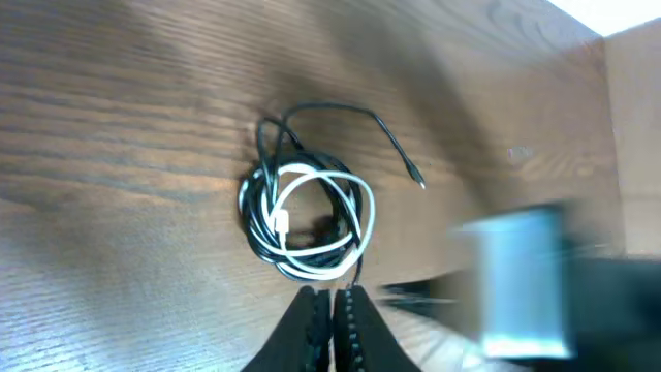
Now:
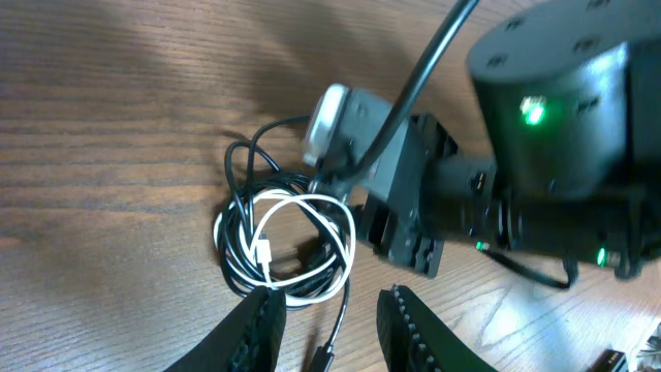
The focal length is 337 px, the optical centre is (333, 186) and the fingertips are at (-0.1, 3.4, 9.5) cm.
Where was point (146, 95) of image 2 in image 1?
[175, 83]
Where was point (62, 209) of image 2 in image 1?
[81, 183]
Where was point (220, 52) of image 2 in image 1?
[247, 49]
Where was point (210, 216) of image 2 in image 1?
[220, 208]
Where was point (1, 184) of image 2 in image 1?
[27, 152]
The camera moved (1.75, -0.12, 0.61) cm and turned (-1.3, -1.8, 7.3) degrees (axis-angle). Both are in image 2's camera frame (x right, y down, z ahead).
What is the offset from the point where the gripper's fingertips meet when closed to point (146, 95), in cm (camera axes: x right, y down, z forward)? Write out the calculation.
Match in image 1: (175, 83)
Lens distortion: small
Without the rotation = (175, 83) rotated by (1.3, 1.8, -7.3) degrees = (175, 96)
Shift in x = 175 − 146 = 29 px
Pixels from centre = 175 − 333 = -158 px
Depth = (focal length × move right − pixels from centre × move ahead) ÷ shift = (337 × 1.75 − (-158) × 0.61) ÷ 29 = (589.75 − (-96.38)) ÷ 29 = 686.13 ÷ 29 = 23.7 cm
Right of the camera ≈ -13.3 cm
Down from the camera ≈ -6.5 cm
From the fingertips = (right, down, depth) − fingertips = (-13.3, -6.5, 23.7) − (-0.1, 3.4, 9.5) = (-13.2, -9.9, 14.2) cm
Would the fingertips close on that exact spot? no
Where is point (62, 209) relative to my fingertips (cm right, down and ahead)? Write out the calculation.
Match in image 1: (81, 183)
Lens distortion: small
Without the rotation = (81, 183) rotated by (1.3, 1.8, -7.3) degrees = (98, 206)
Shift in x = 98 − 62 = 36 px
Pixels from centre = 98 − 333 = -235 px
Depth = (focal length × move right − pixels from centre × move ahead) ÷ shift = (337 × 1.75 − (-235) × 0.61) ÷ 36 = (589.75 − (-143.35)) ÷ 36 = 733.1 ÷ 36 = 20.4 cm
Right of the camera ≈ -16.6 cm
Down from the camera ≈ 1.4 cm
From the fingertips = (right, down, depth) − fingertips = (-16.6, 1.4, 20.4) − (-0.1, 3.4, 9.5) = (-16.5, -2.0, 10.9) cm
Would the fingertips close on that exact spot? no
